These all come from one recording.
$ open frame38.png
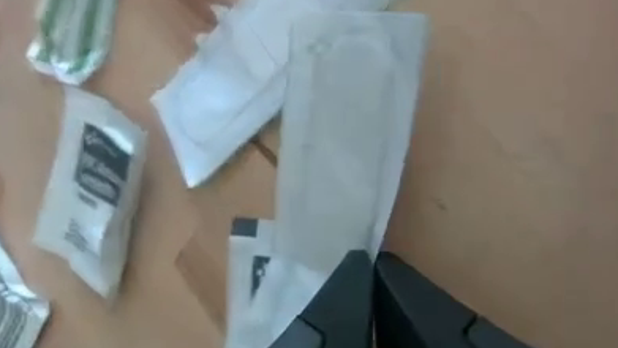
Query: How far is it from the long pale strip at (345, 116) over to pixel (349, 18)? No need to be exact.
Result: 2 cm
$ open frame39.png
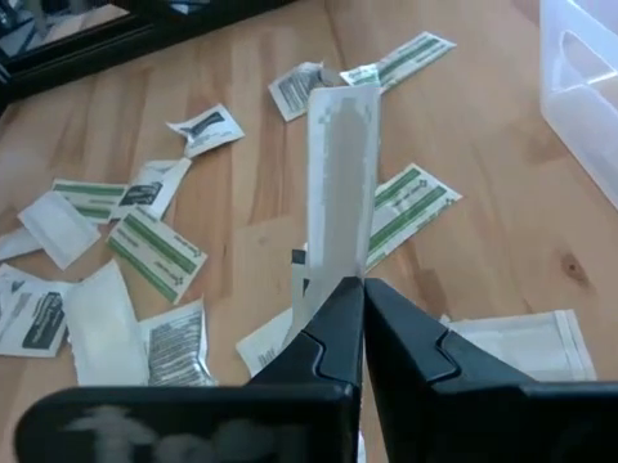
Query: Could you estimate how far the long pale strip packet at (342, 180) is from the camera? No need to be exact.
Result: 11 cm
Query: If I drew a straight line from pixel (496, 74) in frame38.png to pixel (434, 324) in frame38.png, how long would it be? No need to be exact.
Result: 6 cm
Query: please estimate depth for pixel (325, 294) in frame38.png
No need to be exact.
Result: 8 cm
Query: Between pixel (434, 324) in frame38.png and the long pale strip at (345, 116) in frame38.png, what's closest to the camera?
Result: pixel (434, 324) in frame38.png
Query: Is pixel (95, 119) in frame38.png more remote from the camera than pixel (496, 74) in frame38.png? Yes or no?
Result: yes
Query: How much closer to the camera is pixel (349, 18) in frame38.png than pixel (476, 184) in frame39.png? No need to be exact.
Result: 12 cm
